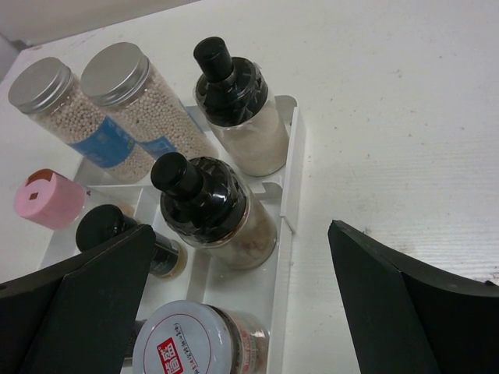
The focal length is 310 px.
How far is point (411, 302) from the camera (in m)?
0.072
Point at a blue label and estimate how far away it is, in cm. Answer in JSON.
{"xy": [107, 147], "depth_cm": 32.8}
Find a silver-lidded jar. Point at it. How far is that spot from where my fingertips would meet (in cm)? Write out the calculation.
Where the fingertips would meet: at (240, 229), depth ≈ 14.9 cm
Silver-lidded jar: at (122, 82), depth ≈ 22.7 cm
Forward = object depth - fingertip depth = 22.7 - 14.9 = 7.8 cm
Right of the fingertips ≈ -9.1 cm
Down from the fingertips ≈ -9.9 cm
Straight-line distance = sqrt(forward^2 + right^2 + down^2) = sqrt(7.8^2 + (-9.1)^2 + (-9.9)^2) = 15.5 cm
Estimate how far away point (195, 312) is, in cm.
18.5
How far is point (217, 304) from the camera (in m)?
0.280
